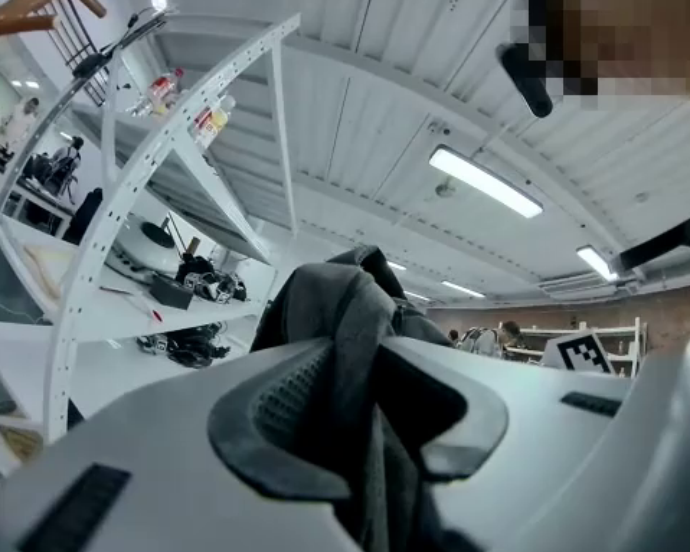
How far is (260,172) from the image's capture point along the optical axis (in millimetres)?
1344

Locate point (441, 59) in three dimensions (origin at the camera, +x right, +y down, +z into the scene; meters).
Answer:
(0.738, -1.613, 1.063)

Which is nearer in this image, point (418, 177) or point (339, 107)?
point (339, 107)

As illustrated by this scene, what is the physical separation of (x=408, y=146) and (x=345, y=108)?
83.5 centimetres

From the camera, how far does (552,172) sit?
5.120 ft

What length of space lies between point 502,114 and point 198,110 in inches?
88.59

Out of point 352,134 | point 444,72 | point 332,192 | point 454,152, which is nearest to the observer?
point 444,72

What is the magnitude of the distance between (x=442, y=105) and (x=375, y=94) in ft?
2.194

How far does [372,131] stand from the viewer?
2.085 metres

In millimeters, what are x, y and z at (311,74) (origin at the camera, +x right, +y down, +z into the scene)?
(-342, -1888, 1515)

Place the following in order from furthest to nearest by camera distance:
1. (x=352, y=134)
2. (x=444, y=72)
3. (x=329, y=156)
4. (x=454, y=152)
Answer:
1. (x=329, y=156)
2. (x=352, y=134)
3. (x=454, y=152)
4. (x=444, y=72)

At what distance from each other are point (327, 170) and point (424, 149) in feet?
5.240

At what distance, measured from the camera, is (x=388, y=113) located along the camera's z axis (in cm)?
176.4

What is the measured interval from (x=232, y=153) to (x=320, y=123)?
4.835ft

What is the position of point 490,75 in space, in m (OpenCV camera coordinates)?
(1.140, -1.504, 1.035)

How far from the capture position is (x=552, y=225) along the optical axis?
2.444 meters

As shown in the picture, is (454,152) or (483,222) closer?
(454,152)

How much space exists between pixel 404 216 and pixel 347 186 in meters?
1.170

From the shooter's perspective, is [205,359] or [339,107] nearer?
[205,359]

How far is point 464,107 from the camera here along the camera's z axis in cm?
136.6

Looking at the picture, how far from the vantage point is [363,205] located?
3.662m

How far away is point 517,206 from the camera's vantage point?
2011 millimetres

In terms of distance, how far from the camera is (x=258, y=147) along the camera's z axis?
105.6 centimetres
